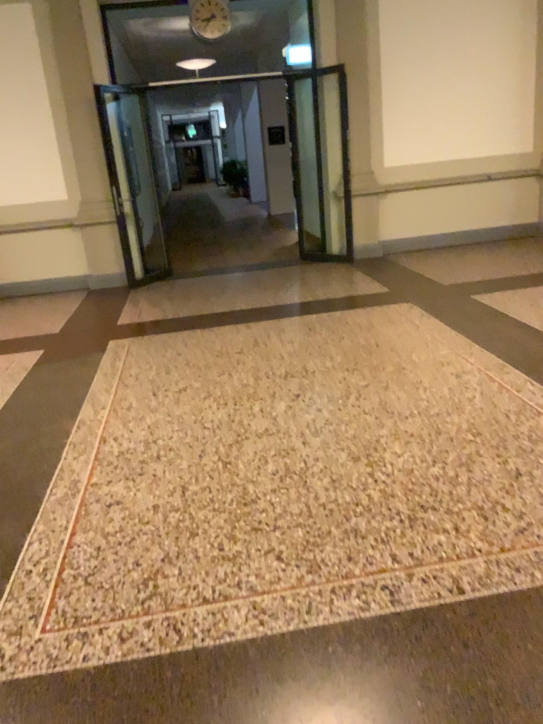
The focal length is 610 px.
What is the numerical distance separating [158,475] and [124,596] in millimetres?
850

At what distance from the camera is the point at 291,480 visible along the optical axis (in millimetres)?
2756

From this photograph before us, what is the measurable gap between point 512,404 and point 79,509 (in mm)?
2302

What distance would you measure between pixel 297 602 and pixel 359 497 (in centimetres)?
66

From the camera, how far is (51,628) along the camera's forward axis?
6.59ft

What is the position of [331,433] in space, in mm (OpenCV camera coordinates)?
(319, 414, 3191)

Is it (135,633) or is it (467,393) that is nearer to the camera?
(135,633)

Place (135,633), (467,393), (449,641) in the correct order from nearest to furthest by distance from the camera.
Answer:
(449,641), (135,633), (467,393)

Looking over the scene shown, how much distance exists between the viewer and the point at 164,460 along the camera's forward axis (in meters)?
3.06

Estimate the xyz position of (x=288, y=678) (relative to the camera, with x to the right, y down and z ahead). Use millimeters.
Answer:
(52, 926, 1727)

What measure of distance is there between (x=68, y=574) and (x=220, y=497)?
703mm

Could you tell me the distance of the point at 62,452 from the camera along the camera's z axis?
3.28 metres

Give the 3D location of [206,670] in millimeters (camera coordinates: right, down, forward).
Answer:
(-188, 931, 1783)

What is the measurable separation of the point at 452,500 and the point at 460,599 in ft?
1.89

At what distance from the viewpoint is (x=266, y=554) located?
2.28m

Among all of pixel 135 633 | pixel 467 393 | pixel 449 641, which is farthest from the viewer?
pixel 467 393

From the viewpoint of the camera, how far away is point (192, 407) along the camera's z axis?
3.68 meters

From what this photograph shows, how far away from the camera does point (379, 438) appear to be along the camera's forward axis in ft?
10.1

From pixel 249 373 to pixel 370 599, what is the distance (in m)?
2.29

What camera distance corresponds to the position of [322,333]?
4.81 m

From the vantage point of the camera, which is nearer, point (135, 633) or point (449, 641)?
point (449, 641)

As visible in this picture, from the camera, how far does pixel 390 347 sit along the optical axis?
14.4 ft
